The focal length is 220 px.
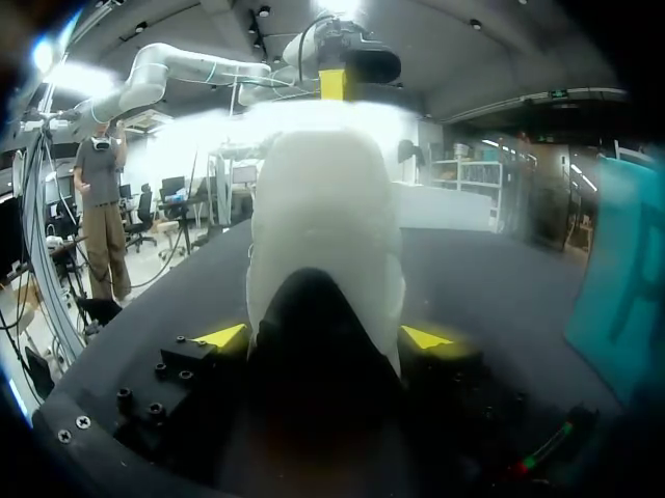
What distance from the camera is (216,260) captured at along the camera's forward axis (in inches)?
10.88

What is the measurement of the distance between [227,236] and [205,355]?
38.6cm

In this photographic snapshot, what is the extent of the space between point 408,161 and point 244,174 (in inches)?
145.21

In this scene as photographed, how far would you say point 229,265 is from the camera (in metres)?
0.261

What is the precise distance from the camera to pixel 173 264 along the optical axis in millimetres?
2207

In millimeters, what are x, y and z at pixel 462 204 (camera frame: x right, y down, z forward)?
(347, -119, 467)

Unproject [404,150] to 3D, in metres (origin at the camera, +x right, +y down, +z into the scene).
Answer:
(1.811, -2.309, 4.405)

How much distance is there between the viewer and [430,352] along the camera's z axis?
0.073m

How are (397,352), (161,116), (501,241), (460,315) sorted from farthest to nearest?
(161,116)
(501,241)
(460,315)
(397,352)

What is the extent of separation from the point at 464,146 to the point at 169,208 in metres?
4.713

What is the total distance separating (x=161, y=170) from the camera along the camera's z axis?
3.716 metres

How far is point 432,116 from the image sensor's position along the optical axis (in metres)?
3.976

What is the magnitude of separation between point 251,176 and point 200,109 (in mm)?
2055

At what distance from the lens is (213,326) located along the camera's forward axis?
0.469 feet

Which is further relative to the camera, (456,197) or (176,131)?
(176,131)

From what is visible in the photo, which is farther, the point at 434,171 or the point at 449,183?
the point at 434,171

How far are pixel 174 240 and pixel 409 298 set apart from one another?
3.737m

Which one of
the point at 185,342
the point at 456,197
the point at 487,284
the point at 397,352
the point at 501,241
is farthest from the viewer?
the point at 456,197

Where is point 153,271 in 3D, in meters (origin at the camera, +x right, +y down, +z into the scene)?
(-2.028, 0.230, 1.995)

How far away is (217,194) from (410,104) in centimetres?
467.7

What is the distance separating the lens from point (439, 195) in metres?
0.457

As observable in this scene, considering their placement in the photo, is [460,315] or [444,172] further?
[444,172]

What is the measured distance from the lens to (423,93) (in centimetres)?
372.3
